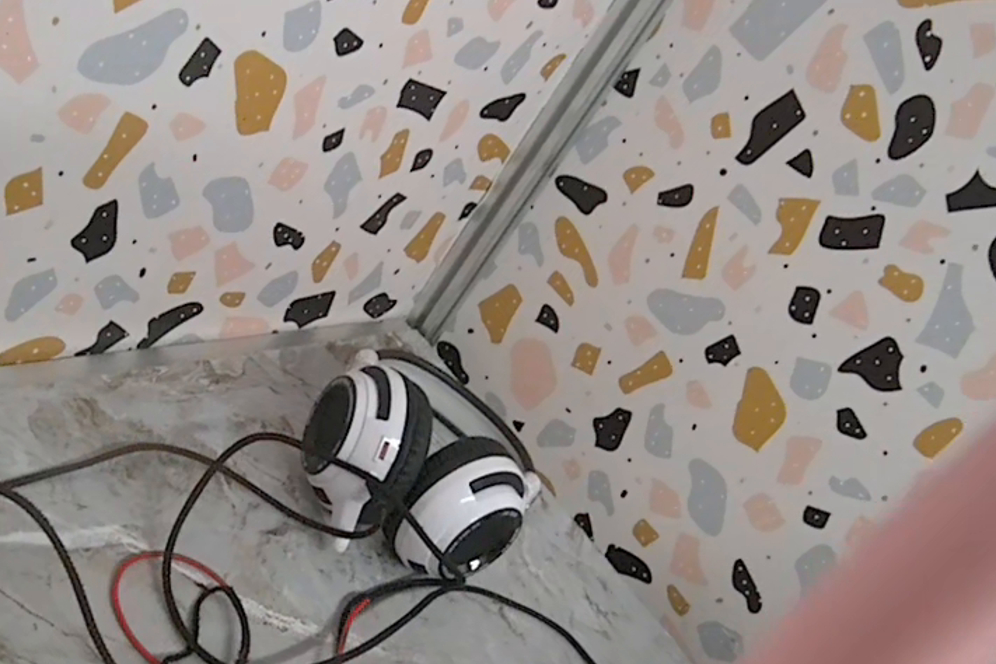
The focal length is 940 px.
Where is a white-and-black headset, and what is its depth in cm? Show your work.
Position in the image: (444, 485)
Edges: (318, 401), (518, 532)
Span in pixels = sqrt((518 - 318)**2 + (532 - 401)**2) = 239 px
Real span ~ 15.6 cm
Depth = focal length * real span / span in pixels = 940 * 15.6 / 239 = 61.4 cm
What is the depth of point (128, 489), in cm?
57.1
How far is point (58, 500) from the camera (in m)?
0.54
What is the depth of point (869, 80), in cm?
70.1
